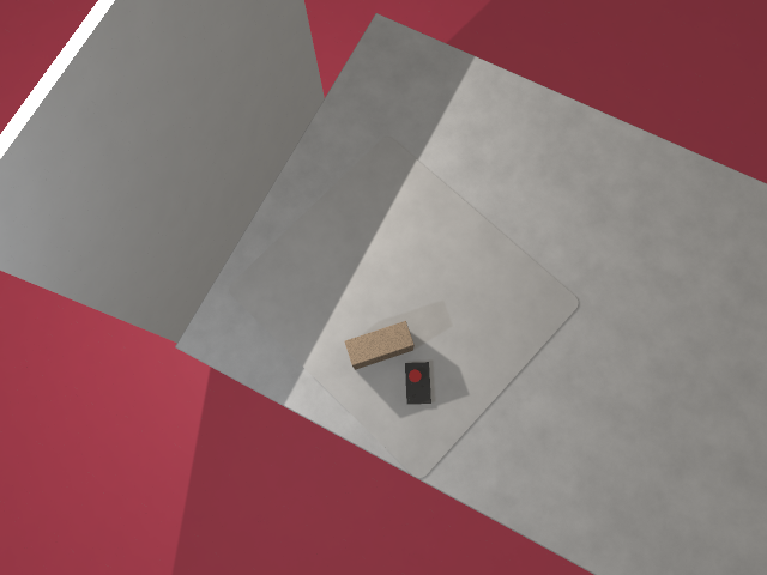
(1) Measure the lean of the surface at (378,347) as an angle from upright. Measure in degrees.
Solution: 89°
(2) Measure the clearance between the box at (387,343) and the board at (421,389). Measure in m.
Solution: 0.017 metres
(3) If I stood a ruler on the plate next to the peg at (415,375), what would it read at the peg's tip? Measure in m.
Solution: 0.012 metres
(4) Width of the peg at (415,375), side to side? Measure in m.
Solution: 0.021 metres
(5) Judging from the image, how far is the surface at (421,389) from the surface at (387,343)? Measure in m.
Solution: 0.110 metres
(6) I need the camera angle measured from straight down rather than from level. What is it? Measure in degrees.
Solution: 14°
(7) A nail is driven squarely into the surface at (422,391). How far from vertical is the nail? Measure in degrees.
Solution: 1°
